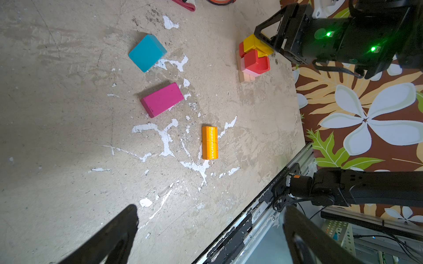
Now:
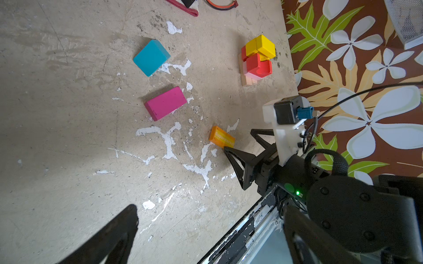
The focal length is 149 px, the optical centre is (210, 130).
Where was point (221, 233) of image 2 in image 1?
[219, 230]
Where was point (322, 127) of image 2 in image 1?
[319, 124]
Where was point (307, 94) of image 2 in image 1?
[304, 91]
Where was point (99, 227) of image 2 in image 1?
[95, 225]
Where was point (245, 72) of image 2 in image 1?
[243, 68]
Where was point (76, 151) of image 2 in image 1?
[70, 148]
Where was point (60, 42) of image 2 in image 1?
[51, 36]
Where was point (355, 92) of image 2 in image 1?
[352, 89]
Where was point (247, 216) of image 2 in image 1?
[245, 213]
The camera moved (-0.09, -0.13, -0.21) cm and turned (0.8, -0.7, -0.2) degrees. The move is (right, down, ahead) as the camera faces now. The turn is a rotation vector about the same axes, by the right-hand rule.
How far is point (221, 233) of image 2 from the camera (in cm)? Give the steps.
Match in image 1: (219, 230)
Lens distortion: small, but non-square pixels can throw off triangulation
Estimated depth ≈ 29.1 cm
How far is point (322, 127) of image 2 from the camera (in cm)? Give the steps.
Match in image 1: (319, 124)
Lens distortion: small
Without the rotation = (319, 124) rotated by (-0.8, 0.7, 0.2) degrees = (322, 126)
Shift in y = 126 - 127 = -1 px, too small to triangulate
Estimated depth ≈ 64.2 cm
